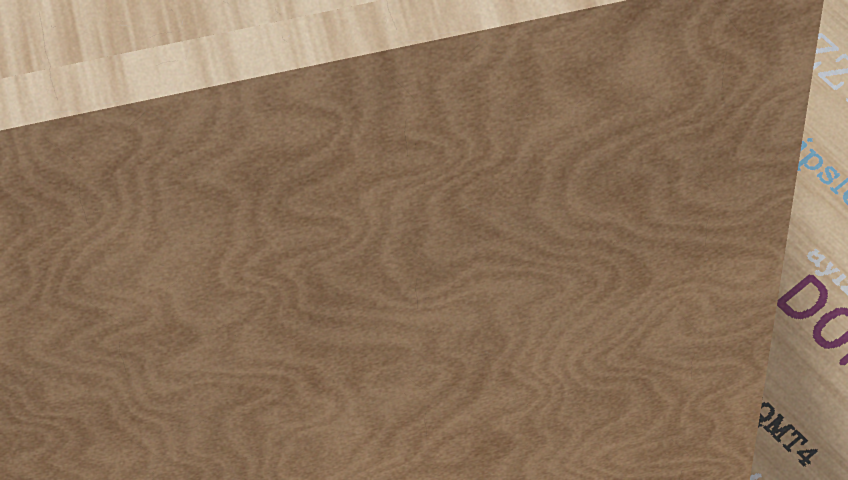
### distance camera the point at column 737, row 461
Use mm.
The point at column 737, row 461 appears at a camera distance of 705 mm.

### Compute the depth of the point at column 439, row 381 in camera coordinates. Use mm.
In camera coordinates, the point at column 439, row 381 has a depth of 633 mm.

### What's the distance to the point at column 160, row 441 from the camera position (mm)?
From the viewpoint of this photo, the point at column 160, row 441 is 628 mm away.

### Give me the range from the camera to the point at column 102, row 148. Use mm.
The camera is separated from the point at column 102, row 148 by 525 mm.

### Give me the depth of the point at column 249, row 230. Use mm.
The scene depth at the point at column 249, row 230 is 561 mm.

